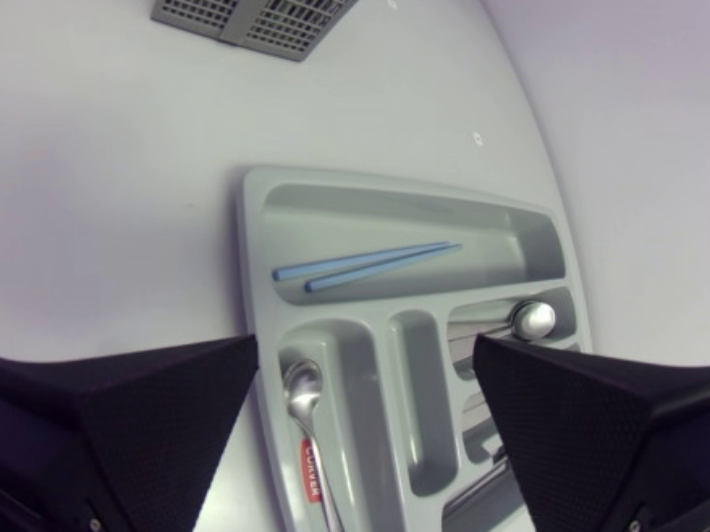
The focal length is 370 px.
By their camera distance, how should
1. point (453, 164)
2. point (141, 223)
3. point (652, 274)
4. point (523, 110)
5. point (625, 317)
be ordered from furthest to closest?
point (523, 110) → point (625, 317) → point (652, 274) → point (453, 164) → point (141, 223)

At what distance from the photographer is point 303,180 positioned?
213 millimetres

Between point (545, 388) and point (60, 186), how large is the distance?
23.5 cm

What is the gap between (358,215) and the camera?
271 mm

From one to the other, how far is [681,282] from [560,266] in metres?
0.287

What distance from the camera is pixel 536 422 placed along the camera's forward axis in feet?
0.224

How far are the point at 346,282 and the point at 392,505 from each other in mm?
152

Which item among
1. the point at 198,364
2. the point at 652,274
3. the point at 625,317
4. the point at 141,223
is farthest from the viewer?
the point at 625,317

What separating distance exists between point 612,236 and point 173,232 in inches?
25.08

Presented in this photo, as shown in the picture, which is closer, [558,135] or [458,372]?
[458,372]

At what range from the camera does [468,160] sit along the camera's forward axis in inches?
16.03

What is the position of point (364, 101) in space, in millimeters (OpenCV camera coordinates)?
(8, -156, 324)

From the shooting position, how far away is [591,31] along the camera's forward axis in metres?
0.511

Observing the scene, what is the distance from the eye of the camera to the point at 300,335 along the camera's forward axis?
0.215 m

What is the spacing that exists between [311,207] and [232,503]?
194 mm

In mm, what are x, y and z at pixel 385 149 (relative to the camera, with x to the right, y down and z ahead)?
(28, -106, 322)

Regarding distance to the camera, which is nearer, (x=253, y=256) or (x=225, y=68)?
(x=253, y=256)

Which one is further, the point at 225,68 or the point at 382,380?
the point at 225,68

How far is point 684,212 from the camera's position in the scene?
0.406 metres

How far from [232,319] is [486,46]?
69.2 centimetres

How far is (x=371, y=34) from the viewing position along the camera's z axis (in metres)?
0.366

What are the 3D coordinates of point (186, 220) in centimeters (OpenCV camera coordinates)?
(-9.9, -2.6, 20.0)

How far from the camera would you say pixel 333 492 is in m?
0.205
